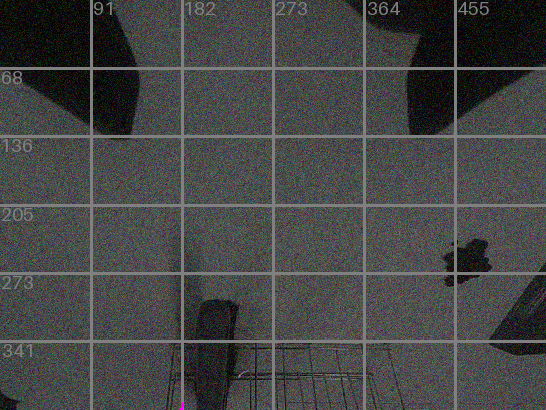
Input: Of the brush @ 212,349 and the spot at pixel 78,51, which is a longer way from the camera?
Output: The brush @ 212,349 is farther.
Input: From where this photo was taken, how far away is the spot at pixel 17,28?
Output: 7.0 cm.
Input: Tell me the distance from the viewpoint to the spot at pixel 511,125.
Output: The camera is 39.2 cm from the spot at pixel 511,125.
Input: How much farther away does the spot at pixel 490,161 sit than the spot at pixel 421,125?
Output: By about 30.9 cm.
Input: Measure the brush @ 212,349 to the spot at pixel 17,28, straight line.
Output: They're about 32.4 cm apart.
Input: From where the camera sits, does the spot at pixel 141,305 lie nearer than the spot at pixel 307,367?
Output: Yep.
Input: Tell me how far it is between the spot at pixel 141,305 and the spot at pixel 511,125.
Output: Somewhere around 44.8 cm.
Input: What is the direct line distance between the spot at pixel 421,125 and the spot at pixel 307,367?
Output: Around 58.3 cm.
